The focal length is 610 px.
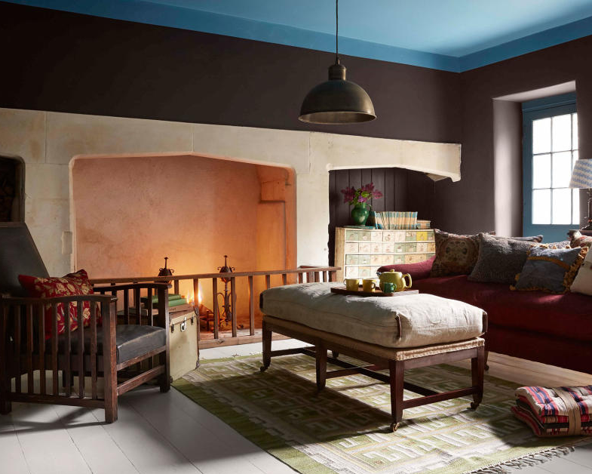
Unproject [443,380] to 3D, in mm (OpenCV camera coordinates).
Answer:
(991, 961, 4093)

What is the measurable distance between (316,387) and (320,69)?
403cm

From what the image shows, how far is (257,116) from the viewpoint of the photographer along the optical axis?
21.1ft

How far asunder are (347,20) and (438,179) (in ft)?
8.40

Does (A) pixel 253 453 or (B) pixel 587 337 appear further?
(B) pixel 587 337

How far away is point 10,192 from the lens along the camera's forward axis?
18.9 feet

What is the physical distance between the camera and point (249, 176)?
8018 millimetres

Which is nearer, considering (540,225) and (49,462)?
(49,462)

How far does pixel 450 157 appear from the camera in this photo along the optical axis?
301 inches

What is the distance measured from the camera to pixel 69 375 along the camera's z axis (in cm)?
347

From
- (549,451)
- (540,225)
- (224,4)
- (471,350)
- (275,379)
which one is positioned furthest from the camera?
(540,225)

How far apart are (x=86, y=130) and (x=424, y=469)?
4371 millimetres

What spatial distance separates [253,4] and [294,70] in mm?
938

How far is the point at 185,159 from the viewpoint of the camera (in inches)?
301

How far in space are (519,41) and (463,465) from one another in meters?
5.64

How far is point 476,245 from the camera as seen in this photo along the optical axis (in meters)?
5.20

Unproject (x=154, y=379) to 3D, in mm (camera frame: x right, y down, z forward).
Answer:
(-932, 940, 4110)

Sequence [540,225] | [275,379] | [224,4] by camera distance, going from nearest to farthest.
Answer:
[275,379]
[224,4]
[540,225]

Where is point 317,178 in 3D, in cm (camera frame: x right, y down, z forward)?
(24, -65, 676)

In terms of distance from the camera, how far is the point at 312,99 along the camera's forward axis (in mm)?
3851

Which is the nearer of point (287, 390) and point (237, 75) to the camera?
point (287, 390)

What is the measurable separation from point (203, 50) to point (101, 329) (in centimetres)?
344

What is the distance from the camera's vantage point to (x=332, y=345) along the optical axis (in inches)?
142
